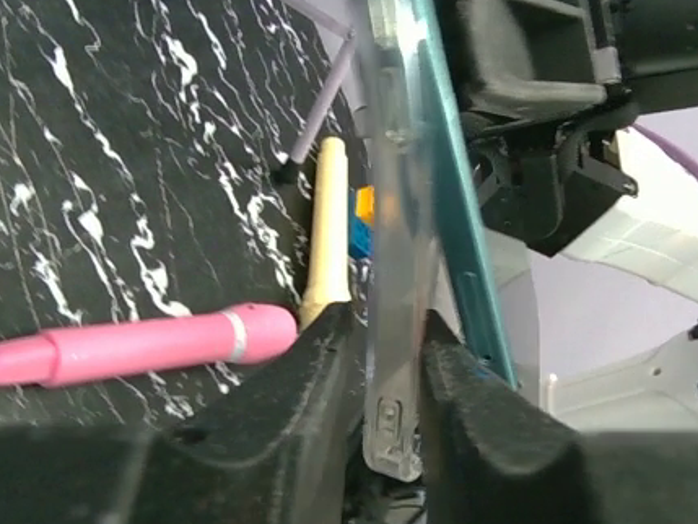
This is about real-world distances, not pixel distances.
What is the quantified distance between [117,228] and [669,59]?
1.174 ft

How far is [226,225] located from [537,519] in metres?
0.514

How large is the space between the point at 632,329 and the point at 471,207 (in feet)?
2.533

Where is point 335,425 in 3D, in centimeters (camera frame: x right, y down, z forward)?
(-0.2, 2.8, 11.0)

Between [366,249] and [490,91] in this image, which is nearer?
[490,91]

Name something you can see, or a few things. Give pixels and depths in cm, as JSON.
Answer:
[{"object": "phone case", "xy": [388, 90], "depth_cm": 9.6}]

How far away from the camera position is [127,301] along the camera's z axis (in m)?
0.442

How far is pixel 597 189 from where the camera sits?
0.286 metres

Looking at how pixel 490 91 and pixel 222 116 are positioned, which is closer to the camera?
pixel 490 91

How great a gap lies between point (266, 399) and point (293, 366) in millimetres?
14

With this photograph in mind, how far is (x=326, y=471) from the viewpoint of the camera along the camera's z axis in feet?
0.313

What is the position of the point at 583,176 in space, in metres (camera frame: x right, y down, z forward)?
(0.106, -0.039, 0.281)

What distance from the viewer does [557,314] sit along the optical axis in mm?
823

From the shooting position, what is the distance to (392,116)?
9.7 cm

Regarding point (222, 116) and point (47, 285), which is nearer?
point (47, 285)

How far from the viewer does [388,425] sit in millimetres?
124

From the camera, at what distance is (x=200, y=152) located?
0.537 m

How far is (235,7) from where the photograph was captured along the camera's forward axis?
0.629 m
